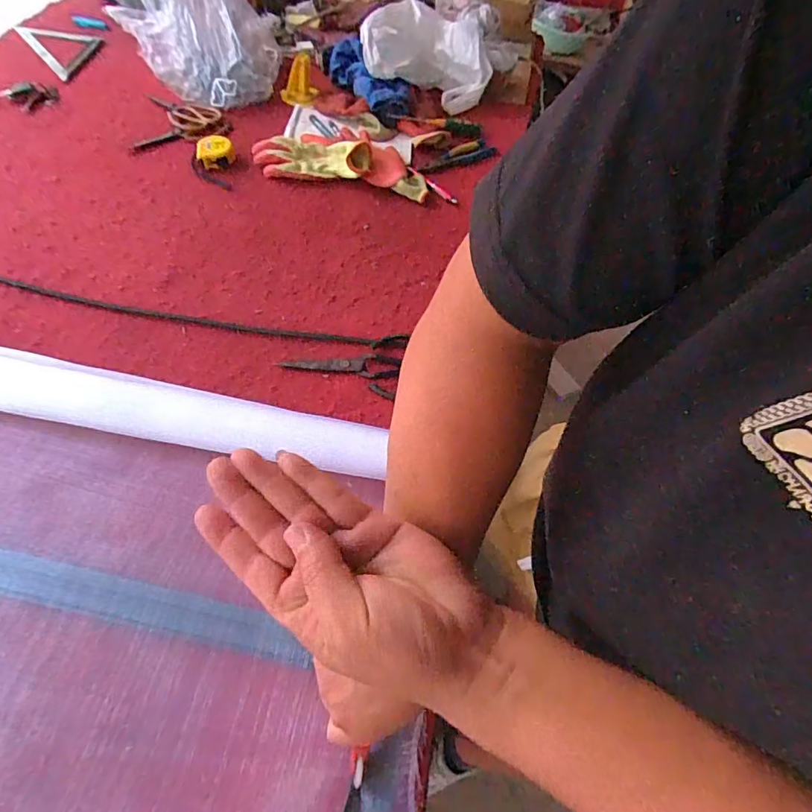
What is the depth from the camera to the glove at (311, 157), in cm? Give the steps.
Edges: (252, 157), (371, 160)
Physical span parallel to the image plane ≈ 22.7 cm
Span in the image = √((371 − 252)² + (160 − 157)²) = 119 px
Focal length ≈ 480 px
Depth = focal length × physical span ÷ span in the image = 480 × 22.7 ÷ 119 = 91.6 cm
